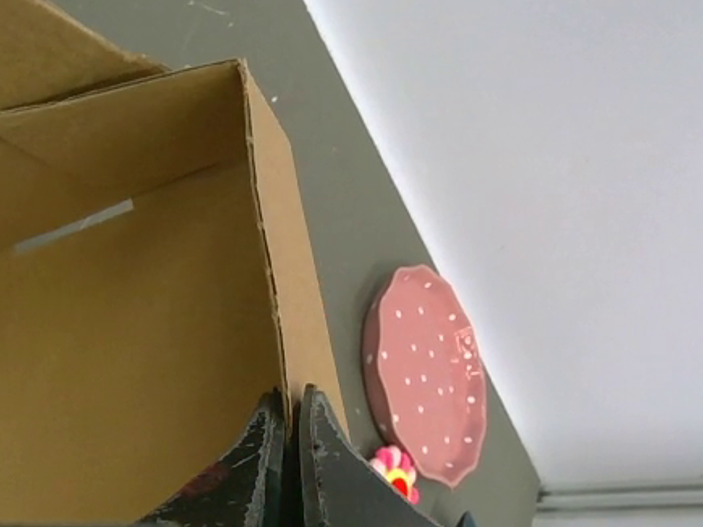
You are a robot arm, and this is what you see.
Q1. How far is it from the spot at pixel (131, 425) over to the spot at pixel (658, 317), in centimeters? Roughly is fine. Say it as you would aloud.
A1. Fifty-eight centimetres

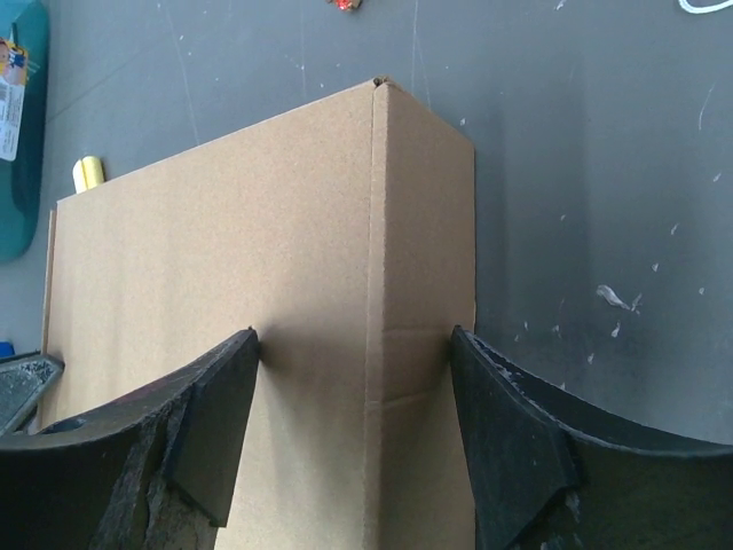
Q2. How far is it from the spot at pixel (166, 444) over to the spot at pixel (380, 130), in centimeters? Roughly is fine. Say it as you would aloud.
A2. Nine centimetres

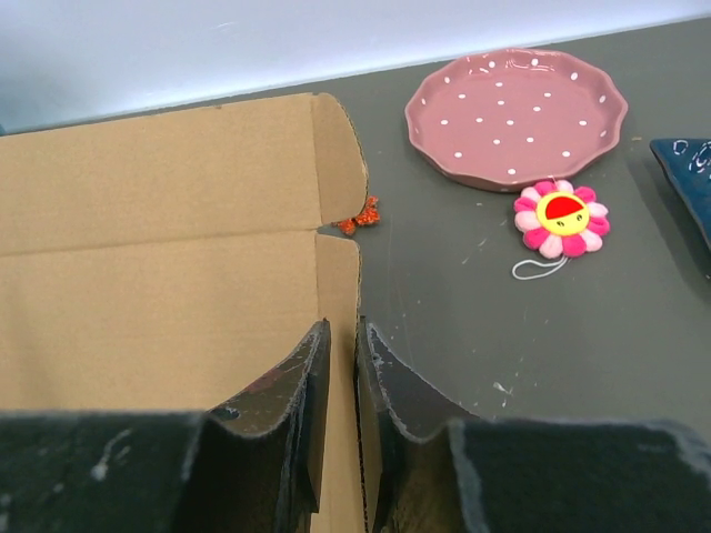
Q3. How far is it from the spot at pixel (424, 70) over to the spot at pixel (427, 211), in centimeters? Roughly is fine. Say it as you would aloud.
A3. Twenty-one centimetres

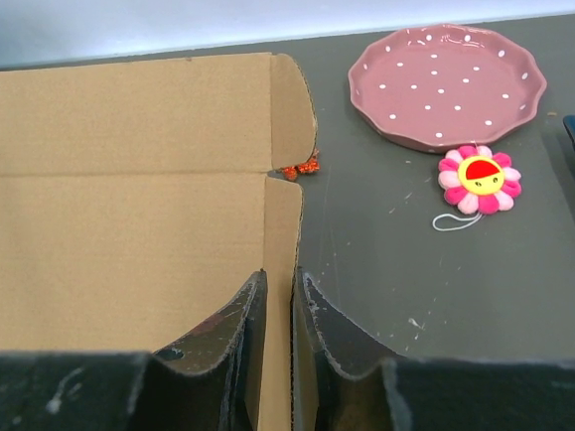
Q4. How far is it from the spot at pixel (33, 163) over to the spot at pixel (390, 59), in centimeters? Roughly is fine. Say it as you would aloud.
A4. Thirty-nine centimetres

